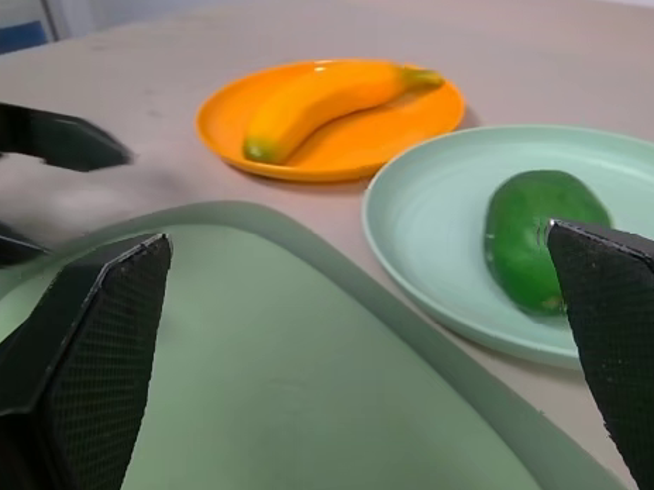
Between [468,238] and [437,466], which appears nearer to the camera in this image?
[437,466]

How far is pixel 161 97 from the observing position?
19.41 inches

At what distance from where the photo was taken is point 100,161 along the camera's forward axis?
0.979 feet

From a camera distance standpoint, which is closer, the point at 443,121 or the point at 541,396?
the point at 541,396

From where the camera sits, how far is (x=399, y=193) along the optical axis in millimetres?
311

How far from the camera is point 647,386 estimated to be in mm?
76

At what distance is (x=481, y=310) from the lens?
0.25m

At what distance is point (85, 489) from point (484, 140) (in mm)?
331

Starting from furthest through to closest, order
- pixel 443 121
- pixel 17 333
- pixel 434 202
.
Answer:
pixel 443 121 > pixel 434 202 > pixel 17 333

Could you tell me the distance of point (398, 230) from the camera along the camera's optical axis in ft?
0.97

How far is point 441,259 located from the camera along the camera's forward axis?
27.8 centimetres

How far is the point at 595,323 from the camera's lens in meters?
0.09

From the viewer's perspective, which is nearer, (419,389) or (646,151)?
(419,389)

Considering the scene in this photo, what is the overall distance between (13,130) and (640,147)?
0.36 meters

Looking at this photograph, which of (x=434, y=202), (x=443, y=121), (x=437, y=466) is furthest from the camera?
(x=443, y=121)

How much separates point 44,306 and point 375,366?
174mm

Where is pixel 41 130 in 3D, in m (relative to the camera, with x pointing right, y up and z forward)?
(-0.153, 0.062, 0.289)

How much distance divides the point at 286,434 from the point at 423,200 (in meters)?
0.16

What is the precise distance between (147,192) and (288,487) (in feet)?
0.73

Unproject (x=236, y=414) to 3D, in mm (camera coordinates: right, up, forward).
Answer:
(-35, -64, 215)

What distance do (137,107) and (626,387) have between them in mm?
468

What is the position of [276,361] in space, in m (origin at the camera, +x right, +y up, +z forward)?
(-0.021, -0.048, 0.235)

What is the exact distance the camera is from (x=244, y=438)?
20.7 cm
